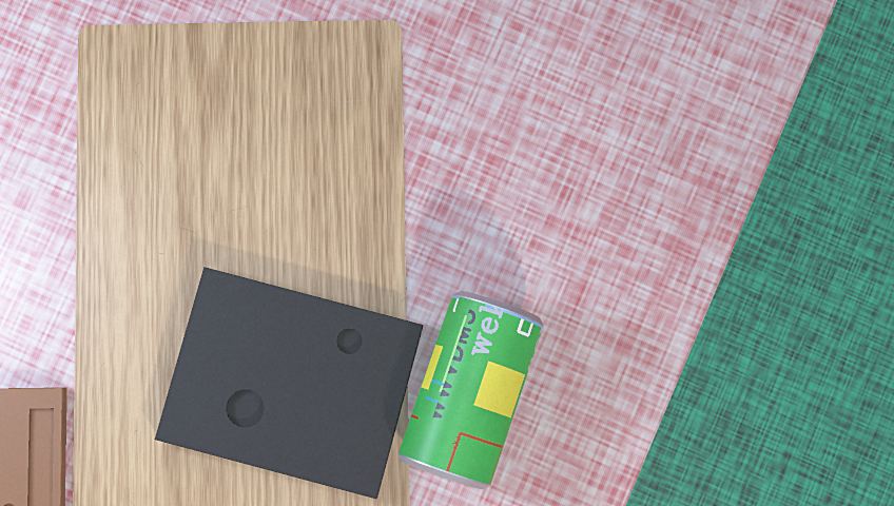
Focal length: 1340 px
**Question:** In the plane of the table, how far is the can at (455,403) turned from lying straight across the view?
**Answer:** 71°

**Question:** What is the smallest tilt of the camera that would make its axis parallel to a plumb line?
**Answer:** 6°

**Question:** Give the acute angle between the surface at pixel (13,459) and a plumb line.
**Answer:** 90°

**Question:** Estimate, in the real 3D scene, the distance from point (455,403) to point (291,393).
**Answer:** 0.123 m

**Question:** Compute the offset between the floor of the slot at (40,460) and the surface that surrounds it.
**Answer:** 0.004 m

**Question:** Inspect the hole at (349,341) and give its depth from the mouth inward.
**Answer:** 0.004 m

